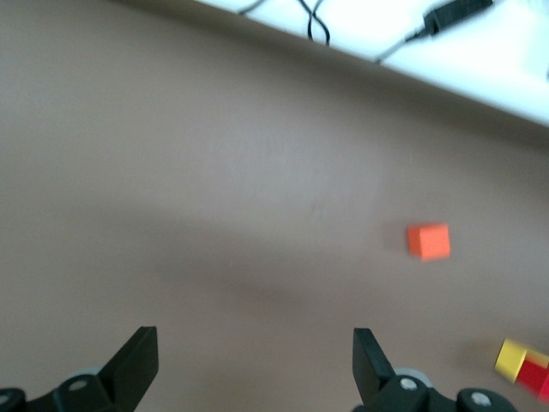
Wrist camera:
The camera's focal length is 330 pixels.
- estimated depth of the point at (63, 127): 21.6 inches
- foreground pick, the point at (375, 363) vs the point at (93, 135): the point at (375, 363)
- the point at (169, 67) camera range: 21.7 inches
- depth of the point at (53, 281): 22.2 inches
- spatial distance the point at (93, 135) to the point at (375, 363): 22.9 inches
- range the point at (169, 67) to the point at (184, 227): 10.6 inches
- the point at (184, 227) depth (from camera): 22.5 inches
